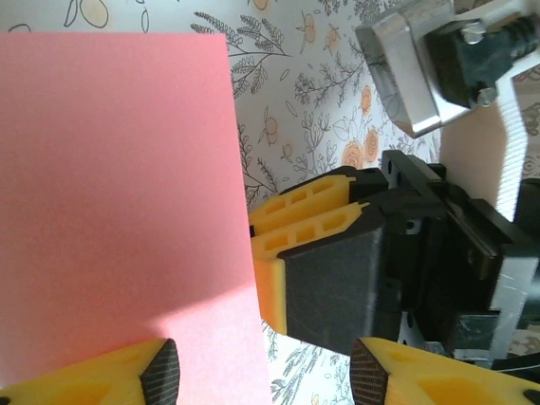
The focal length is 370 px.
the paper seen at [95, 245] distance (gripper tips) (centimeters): 4.9
